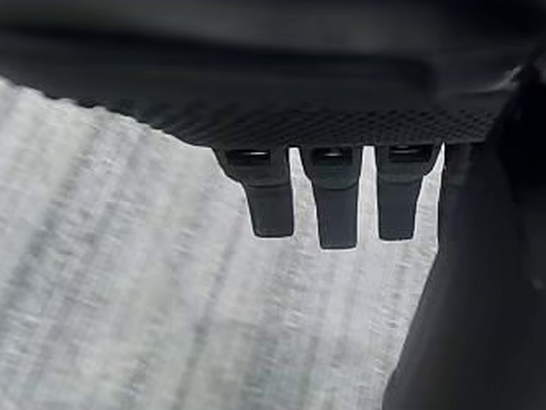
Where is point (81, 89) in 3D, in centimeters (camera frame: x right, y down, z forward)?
(-2.4, -1.5, 7.2)

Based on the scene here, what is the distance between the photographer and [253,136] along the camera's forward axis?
0.089 metres

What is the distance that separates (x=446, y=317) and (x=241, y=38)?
0.047 metres

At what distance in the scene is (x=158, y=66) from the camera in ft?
0.221

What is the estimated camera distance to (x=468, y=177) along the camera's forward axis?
0.070 metres

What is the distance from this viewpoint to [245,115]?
81 millimetres

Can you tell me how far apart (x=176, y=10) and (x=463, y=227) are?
4.6 cm

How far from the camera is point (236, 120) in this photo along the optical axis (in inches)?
3.25

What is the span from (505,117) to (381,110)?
19 millimetres

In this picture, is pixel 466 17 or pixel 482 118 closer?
pixel 466 17

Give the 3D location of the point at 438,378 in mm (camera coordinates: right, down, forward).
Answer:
(24, 26, 71)

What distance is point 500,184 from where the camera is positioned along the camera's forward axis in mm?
60

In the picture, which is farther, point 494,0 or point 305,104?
point 305,104

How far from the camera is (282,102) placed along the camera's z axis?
0.075 m

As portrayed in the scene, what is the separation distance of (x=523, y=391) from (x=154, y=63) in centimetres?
6.2

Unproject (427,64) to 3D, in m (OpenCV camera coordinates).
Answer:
(0.020, -0.018, 0.062)

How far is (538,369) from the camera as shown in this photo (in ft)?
0.183

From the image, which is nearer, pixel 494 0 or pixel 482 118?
pixel 494 0

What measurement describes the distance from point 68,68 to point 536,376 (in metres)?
0.069

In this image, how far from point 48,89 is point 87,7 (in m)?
0.015

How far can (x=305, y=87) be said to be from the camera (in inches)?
2.75
